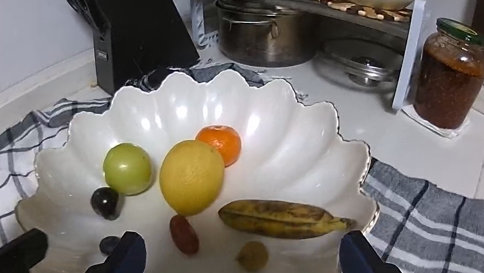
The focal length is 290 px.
Does a tool sliding straight from the lemon at (191, 173) to the small banana at (267, 218) move toward the image's left edge?

no

With the origin at the small banana at (267, 218) and x increasing to the right in the image, is the lemon at (191, 173)'s x coordinate negative or positive?

negative

